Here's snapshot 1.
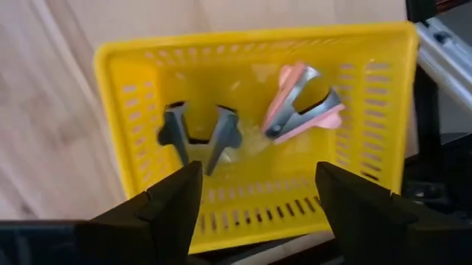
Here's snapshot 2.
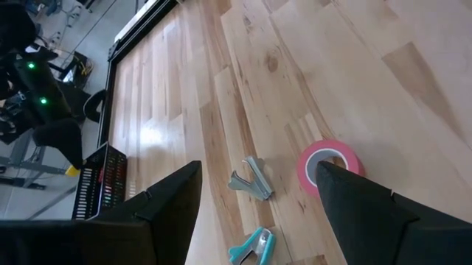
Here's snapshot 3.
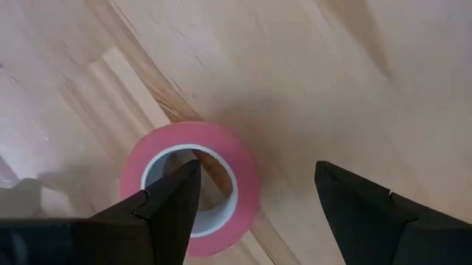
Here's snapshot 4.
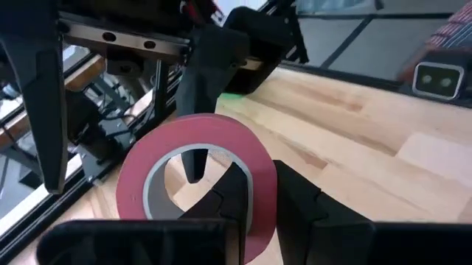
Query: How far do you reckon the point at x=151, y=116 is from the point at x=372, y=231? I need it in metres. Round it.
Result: The 3D distance between the point at x=151, y=116 and the point at x=372, y=231 comes to 0.56 meters.
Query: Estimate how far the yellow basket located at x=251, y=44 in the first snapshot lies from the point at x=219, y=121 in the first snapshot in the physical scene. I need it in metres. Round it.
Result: In the real scene, the point at x=219, y=121 in the first snapshot and the yellow basket located at x=251, y=44 in the first snapshot are separated by 0.05 meters, point to point.
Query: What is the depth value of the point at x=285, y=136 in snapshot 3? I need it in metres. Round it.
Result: The estimated depth of the point at x=285, y=136 in snapshot 3 from the camera is 0.13 meters.
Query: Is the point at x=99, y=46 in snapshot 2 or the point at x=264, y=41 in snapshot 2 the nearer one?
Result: Of the point at x=99, y=46 in snapshot 2 and the point at x=264, y=41 in snapshot 2, the shallower in depth is the point at x=264, y=41 in snapshot 2.
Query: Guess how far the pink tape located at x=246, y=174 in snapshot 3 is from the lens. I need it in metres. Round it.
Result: Seen from the camera, the pink tape located at x=246, y=174 in snapshot 3 lies at a depth of 0.10 meters.
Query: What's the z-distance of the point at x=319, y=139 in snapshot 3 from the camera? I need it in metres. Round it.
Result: The point at x=319, y=139 in snapshot 3 sits 0.13 meters from the camera.
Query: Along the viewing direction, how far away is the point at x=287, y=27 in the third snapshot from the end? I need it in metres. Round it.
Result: The scene depth at the point at x=287, y=27 in the third snapshot from the end is 0.37 meters.
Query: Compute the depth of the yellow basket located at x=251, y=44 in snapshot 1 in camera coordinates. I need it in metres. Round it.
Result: The camera sees the yellow basket located at x=251, y=44 in snapshot 1 at a depth of 0.12 meters.
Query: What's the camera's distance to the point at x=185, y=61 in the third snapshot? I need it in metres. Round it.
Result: The scene depth at the point at x=185, y=61 in the third snapshot is 0.12 meters.
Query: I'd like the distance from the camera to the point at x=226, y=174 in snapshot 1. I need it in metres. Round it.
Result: The point at x=226, y=174 in snapshot 1 appears at a camera distance of 0.19 meters.
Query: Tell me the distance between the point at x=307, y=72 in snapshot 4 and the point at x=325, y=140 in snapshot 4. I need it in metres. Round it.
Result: The point at x=325, y=140 in snapshot 4 lies at a distance from the point at x=307, y=72 in snapshot 4 of about 0.16 meters.
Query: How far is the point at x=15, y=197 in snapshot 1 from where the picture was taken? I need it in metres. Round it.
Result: The z-distance from the camera to the point at x=15, y=197 in snapshot 1 is 0.17 meters.
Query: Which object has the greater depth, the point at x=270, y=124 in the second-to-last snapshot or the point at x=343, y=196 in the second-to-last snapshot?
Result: Looking at the point at x=270, y=124 in the second-to-last snapshot and the point at x=343, y=196 in the second-to-last snapshot, the one further back is the point at x=270, y=124 in the second-to-last snapshot.
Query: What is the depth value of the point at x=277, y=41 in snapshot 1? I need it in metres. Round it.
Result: Relative to the camera, the point at x=277, y=41 in snapshot 1 sits at a depth of 0.12 meters.
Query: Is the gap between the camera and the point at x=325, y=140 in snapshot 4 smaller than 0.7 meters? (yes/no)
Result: yes
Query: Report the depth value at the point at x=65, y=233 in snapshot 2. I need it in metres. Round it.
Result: Relative to the camera, the point at x=65, y=233 in snapshot 2 sits at a depth of 0.03 meters.
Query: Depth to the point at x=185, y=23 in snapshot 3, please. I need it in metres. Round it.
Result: The z-distance from the camera to the point at x=185, y=23 in snapshot 3 is 0.12 meters.
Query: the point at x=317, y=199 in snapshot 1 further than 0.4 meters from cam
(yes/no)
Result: no
